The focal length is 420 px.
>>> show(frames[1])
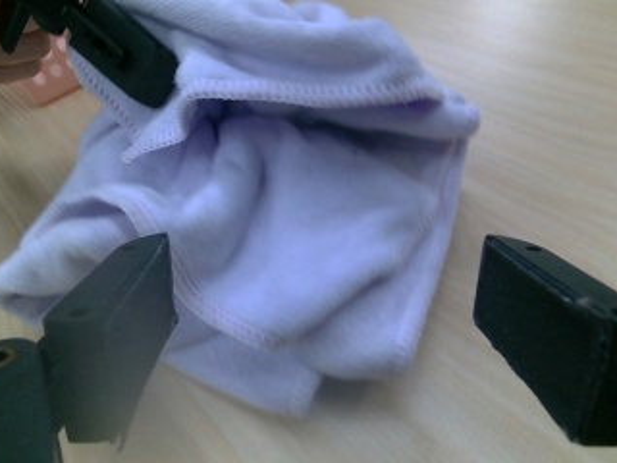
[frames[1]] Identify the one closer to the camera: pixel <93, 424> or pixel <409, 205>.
Pixel <93, 424>.
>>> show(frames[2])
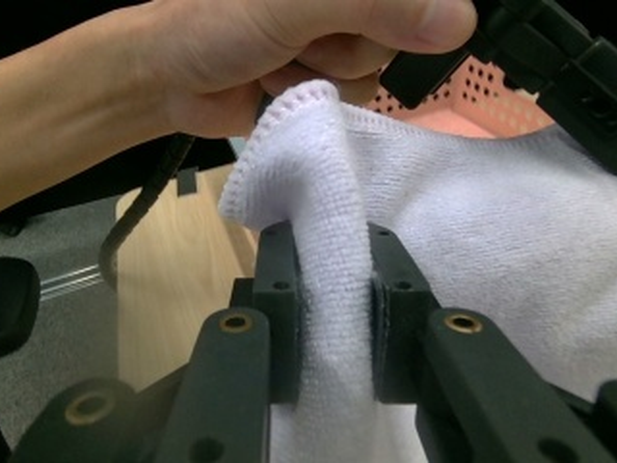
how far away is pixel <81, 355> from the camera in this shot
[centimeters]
105.8 cm.
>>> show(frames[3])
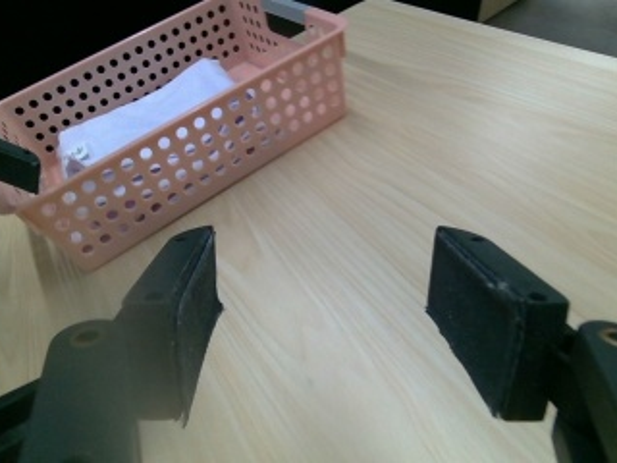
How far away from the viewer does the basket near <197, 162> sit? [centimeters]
33.2 cm.
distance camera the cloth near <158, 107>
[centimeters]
40.5 cm.
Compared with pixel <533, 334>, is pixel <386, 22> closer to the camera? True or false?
False.
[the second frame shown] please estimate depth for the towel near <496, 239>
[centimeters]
10.5 cm.
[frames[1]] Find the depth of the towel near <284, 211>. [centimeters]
17.2 cm.
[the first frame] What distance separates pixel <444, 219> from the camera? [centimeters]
19.3 cm.
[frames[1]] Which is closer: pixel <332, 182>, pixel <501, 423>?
Pixel <501, 423>.
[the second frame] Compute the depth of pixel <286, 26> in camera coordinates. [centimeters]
14.7 cm.
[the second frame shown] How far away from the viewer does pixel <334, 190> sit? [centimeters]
9.1 cm.
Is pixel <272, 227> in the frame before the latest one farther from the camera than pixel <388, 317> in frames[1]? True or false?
False.
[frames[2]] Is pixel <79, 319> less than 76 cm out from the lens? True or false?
False.
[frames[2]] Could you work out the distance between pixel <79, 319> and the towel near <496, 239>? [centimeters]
127.1 cm.
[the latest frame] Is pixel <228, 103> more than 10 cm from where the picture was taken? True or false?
True.
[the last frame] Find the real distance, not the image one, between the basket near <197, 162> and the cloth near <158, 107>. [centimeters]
11.5 cm.
